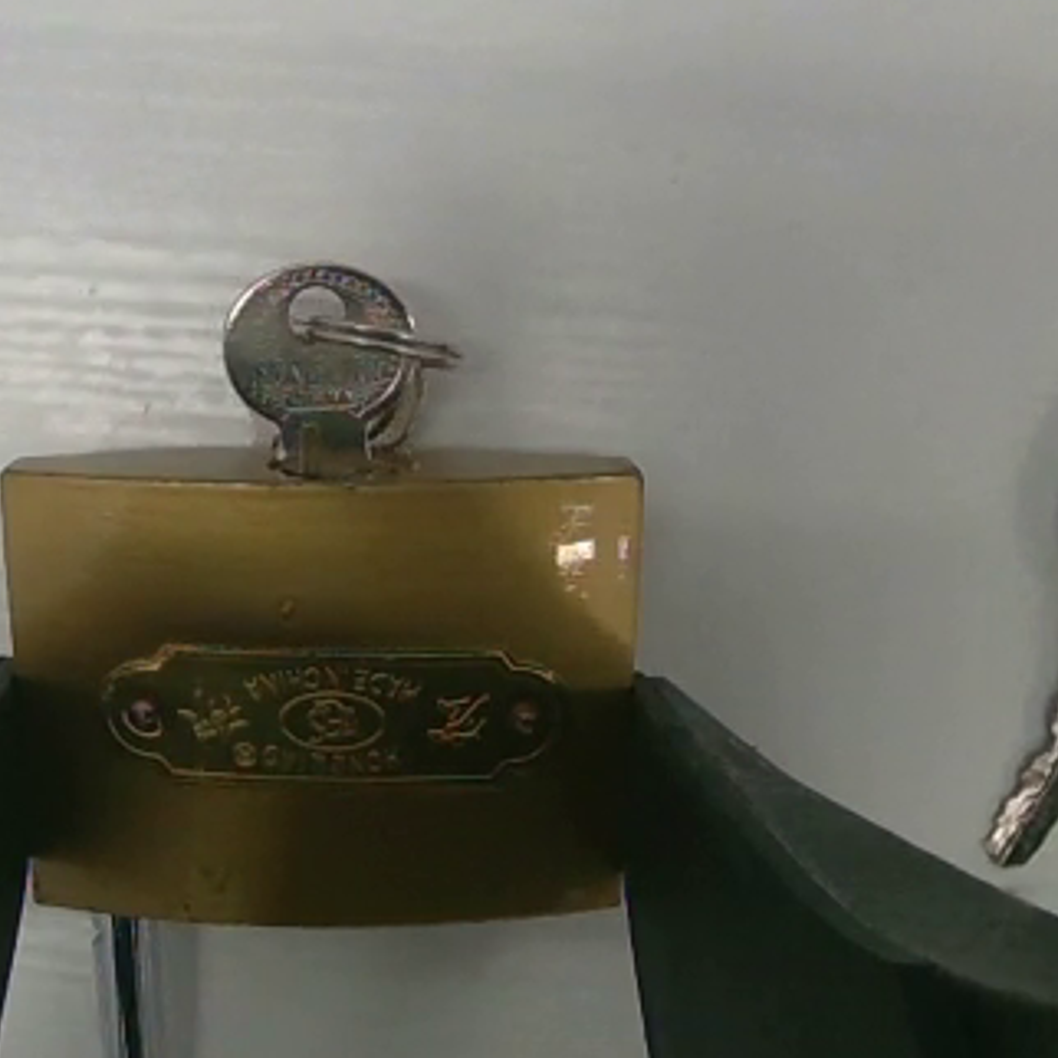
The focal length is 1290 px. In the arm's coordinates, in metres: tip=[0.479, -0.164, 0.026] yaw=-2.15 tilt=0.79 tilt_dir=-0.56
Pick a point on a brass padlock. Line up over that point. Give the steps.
Brass padlock: at (323, 668)
Where the gripper would land: (329, 691)
Error right in the picture: about 0.001 m
Error up in the picture: about 0.006 m
Picture right, in the arm's axes = (cos(yaw), sin(yaw)) = (cos(-2.15), sin(-2.15)) = (-0.547, -0.837)
Picture up, in the arm's axes = (-sin(yaw), cos(yaw)) = (0.837, -0.547)
Move = error right * picture right + error up * picture up = 0.001 * (-0.547, -0.837) + 0.006 * (0.837, -0.547) = (0.004, -0.004) m
New position = tip + move = (0.479, -0.164) + (0.004, -0.004) = (0.483, -0.168) m
Distance to move = sqrt(0.004^2 + (-0.004)^2) = 0.006 m
Already lined up (within 0.02 m)? 0.006 < 0.02, so yes
